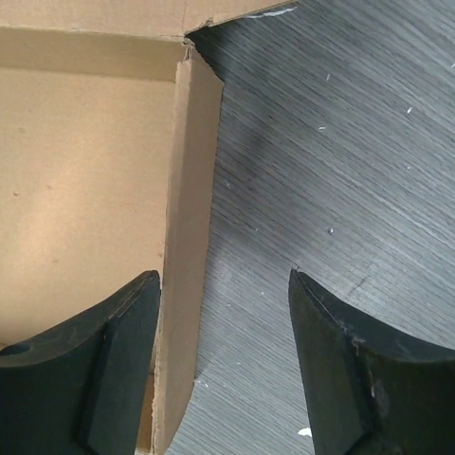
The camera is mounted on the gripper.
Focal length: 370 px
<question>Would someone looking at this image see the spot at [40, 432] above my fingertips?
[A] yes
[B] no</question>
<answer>[B]</answer>
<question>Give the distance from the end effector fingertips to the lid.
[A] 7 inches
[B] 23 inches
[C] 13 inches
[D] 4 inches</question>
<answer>[D]</answer>
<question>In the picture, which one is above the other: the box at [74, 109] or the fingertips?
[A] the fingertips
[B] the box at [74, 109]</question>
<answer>[B]</answer>
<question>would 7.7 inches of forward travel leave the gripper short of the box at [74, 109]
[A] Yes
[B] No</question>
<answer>[B]</answer>
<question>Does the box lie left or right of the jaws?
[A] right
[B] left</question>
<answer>[B]</answer>
